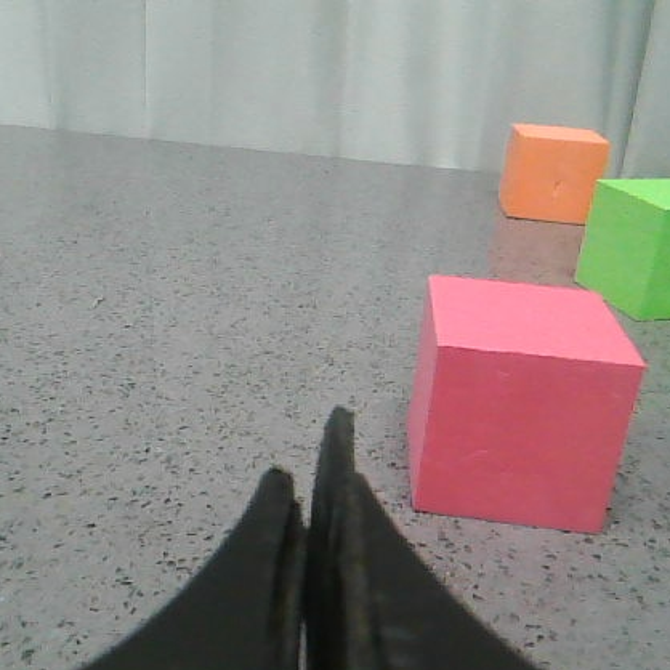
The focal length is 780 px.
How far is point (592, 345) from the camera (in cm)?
23.8
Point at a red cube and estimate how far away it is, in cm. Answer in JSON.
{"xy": [529, 369], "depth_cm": 23.1}
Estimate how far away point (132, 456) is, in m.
0.270
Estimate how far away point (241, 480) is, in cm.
26.2
